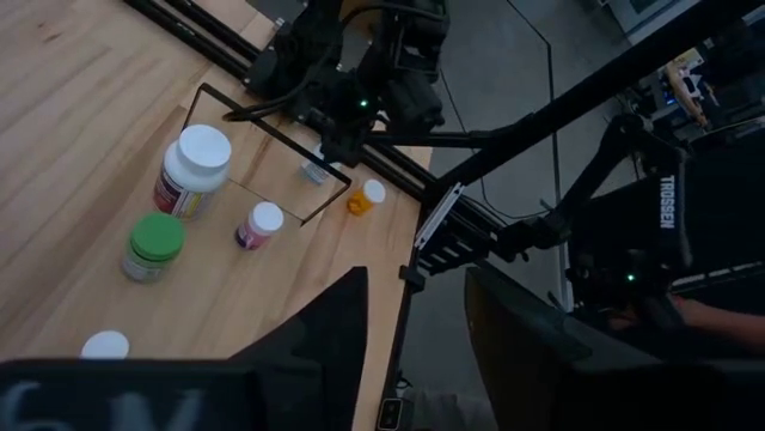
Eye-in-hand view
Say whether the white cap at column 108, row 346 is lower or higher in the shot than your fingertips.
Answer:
lower
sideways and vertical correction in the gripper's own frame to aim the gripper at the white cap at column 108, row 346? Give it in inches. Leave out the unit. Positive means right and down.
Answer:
-10.1, 6.5
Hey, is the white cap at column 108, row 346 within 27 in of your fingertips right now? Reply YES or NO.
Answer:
YES
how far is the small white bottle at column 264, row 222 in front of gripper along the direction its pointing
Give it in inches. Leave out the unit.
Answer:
13.5
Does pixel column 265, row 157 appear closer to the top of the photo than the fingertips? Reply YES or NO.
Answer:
YES
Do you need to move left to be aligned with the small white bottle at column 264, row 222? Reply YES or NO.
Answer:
YES
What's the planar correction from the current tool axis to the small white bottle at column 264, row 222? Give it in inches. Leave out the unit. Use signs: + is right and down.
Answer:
-6.2, 4.2
